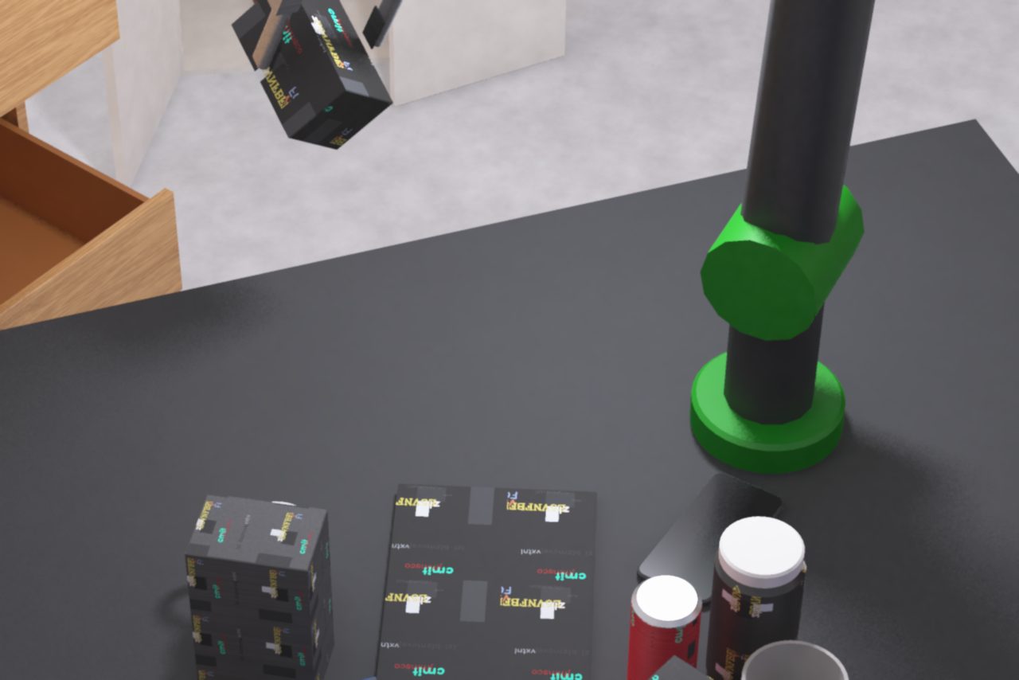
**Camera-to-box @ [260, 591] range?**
206 cm.

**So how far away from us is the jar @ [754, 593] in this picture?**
206 cm.

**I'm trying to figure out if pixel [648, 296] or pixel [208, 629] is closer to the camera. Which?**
Pixel [208, 629].

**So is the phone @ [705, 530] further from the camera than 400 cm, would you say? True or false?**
False.

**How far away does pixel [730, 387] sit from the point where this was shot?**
233 cm.

